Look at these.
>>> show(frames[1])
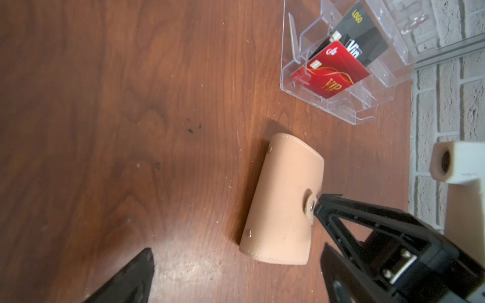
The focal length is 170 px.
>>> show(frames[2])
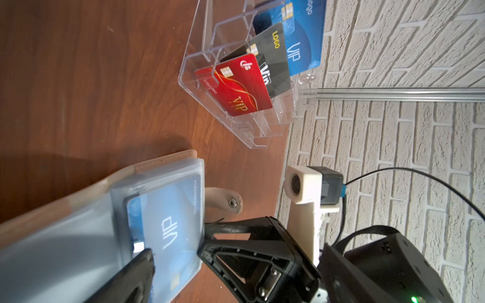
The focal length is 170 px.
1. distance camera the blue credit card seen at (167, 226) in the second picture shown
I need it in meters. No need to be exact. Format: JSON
{"estimate_m": 0.11}
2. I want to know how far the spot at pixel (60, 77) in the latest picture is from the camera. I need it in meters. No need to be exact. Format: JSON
{"estimate_m": 0.08}
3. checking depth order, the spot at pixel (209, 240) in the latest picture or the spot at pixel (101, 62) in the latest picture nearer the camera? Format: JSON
{"estimate": "spot at pixel (101, 62) in the latest picture"}
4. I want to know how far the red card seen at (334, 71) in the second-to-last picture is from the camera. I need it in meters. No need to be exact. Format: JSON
{"estimate_m": 0.19}
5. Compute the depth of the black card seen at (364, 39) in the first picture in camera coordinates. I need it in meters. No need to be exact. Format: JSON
{"estimate_m": 0.17}
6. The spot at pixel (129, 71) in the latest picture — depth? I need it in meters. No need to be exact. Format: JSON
{"estimate_m": 0.10}
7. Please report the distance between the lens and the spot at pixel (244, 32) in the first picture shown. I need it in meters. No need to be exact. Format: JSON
{"estimate_m": 0.16}
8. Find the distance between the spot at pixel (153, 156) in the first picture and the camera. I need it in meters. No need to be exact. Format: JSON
{"estimate_m": 0.12}
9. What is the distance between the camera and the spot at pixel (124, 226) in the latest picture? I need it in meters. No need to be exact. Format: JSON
{"estimate_m": 0.09}
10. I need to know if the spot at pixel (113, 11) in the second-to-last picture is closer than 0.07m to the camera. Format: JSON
{"estimate": false}
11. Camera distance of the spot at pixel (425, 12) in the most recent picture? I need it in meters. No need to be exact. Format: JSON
{"estimate_m": 0.38}
